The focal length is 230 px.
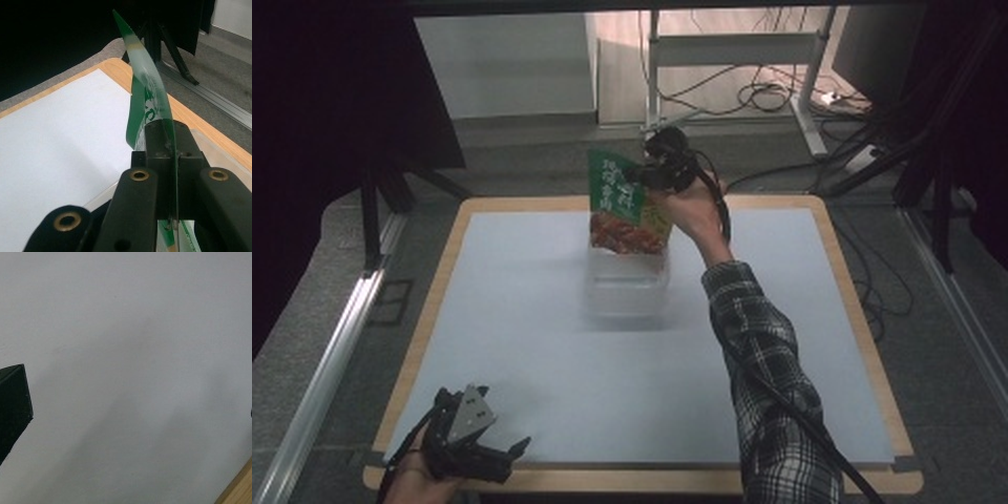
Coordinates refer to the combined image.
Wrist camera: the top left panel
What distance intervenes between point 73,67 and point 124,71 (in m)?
1.062

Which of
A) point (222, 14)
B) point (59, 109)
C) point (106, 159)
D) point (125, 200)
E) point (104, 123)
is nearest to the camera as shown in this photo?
point (125, 200)

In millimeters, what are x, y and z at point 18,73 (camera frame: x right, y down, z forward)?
(-538, -267, 1191)

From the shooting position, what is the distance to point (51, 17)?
1107mm

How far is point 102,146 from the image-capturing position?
1.168 feet

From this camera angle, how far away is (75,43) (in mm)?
1288

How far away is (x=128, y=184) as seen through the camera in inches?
2.66

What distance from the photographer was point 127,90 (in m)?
0.444

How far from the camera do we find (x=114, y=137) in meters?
0.364

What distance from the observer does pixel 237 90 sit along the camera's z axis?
127.3 centimetres

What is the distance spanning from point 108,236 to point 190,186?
0.126 feet

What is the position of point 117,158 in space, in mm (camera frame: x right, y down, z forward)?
(-12, 47, 339)

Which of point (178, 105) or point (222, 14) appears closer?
point (178, 105)

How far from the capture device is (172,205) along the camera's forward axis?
0.080 meters

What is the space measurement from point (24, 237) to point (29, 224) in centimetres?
1.6

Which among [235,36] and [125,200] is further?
[235,36]

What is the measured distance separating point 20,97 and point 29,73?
0.194m

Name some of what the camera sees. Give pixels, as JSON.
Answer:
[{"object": "packet", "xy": [150, 100]}]
